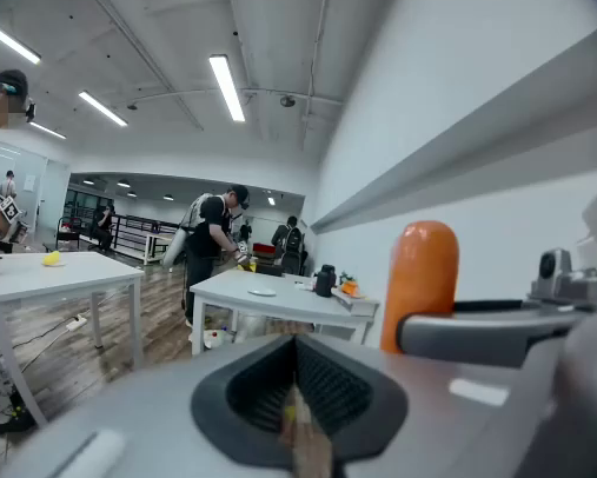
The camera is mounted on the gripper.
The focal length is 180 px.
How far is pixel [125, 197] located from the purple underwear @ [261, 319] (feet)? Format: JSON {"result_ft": null}
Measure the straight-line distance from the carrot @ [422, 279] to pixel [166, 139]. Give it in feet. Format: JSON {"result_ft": 17.1}
